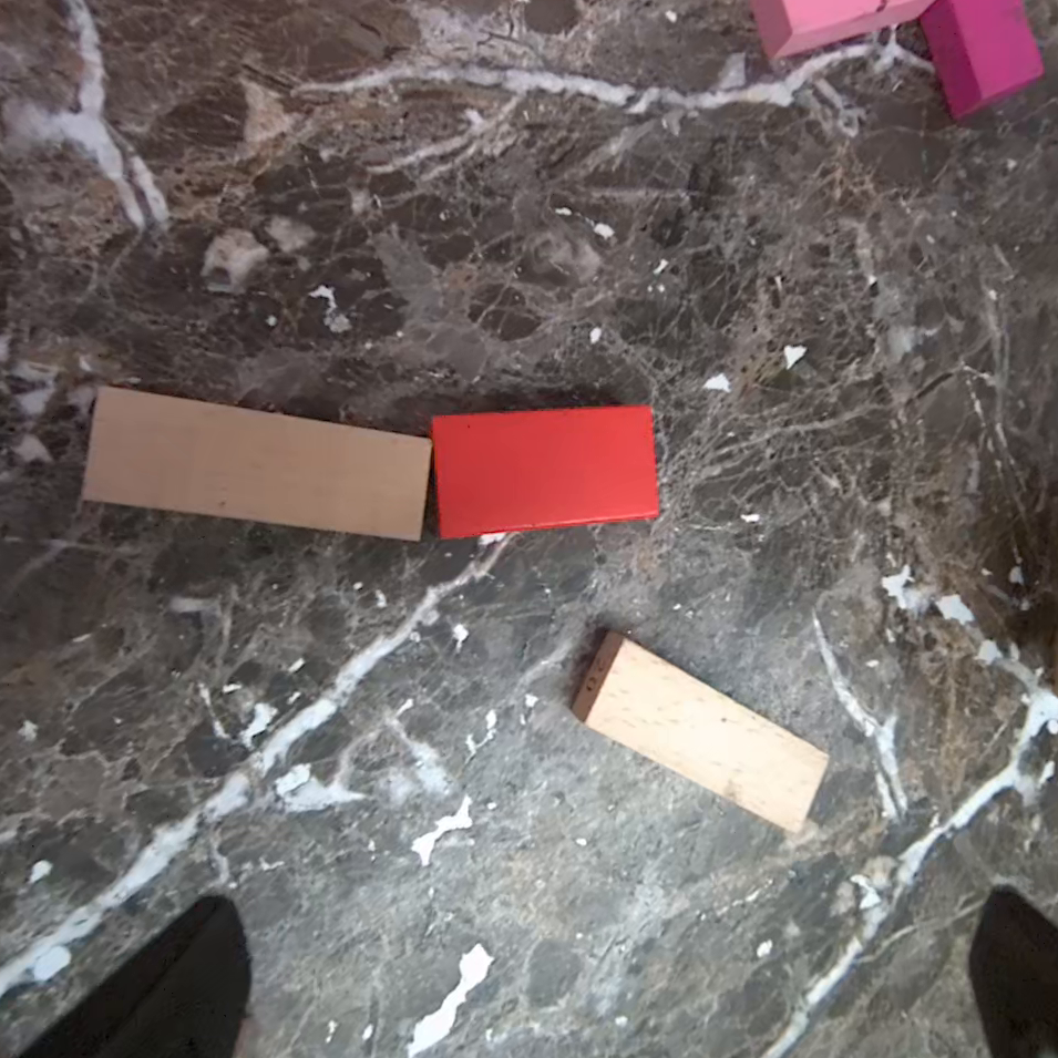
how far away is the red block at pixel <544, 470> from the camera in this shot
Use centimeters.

20 cm.

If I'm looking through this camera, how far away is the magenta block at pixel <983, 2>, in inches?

10 in.

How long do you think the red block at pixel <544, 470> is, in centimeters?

6 cm.

